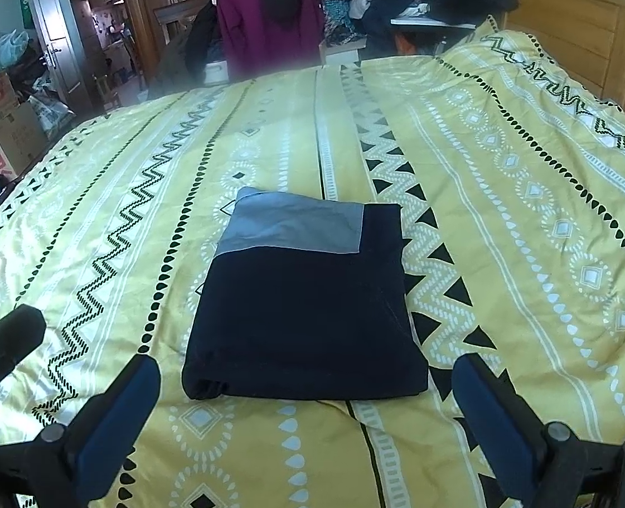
The picture puts the neat rectangle mid-bedspread at x=560, y=245 at a depth of 41cm.
The spot at pixel x=72, y=47 lies at a distance from the neat rectangle mid-bedspread at x=560, y=245 of about 294cm.
Of the spot at pixel x=149, y=182 and the spot at pixel x=81, y=266, the camera is closer to the spot at pixel x=81, y=266.
Going straight from the spot at pixel x=81, y=266 to the spot at pixel x=149, y=182 covers 24cm.
